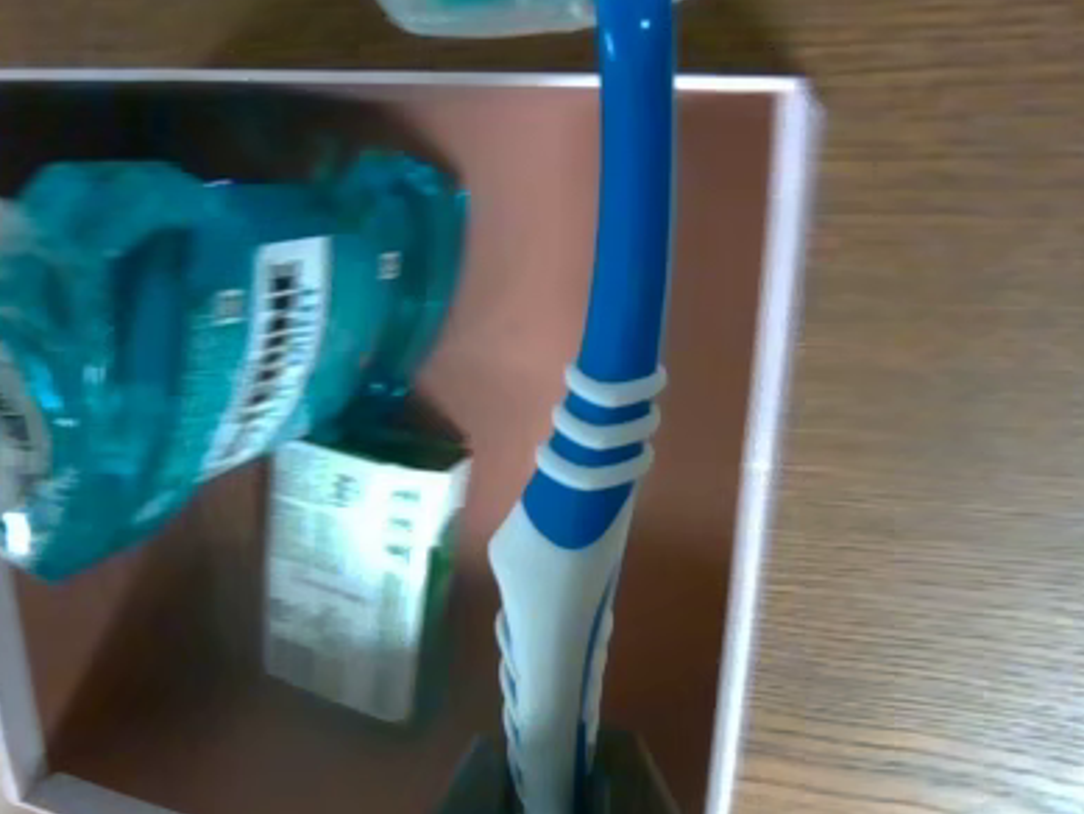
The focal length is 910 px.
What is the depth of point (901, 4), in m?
0.205
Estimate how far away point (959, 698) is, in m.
0.249
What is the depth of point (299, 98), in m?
0.252
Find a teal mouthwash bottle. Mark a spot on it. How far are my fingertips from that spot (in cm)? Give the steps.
Where the fingertips would meet: at (527, 781), depth: about 9.5 cm
Teal mouthwash bottle: at (143, 321), depth: about 14.5 cm
Forward = object depth - fingertip depth = 14.5 - 9.5 = 5.0 cm
Right of the fingertips: about -6.2 cm
Down from the fingertips: about -5.5 cm
Straight-line distance = sqrt(forward^2 + right^2 + down^2) = sqrt(5.0^2 + (-6.2)^2 + (-5.5)^2) = 9.7 cm
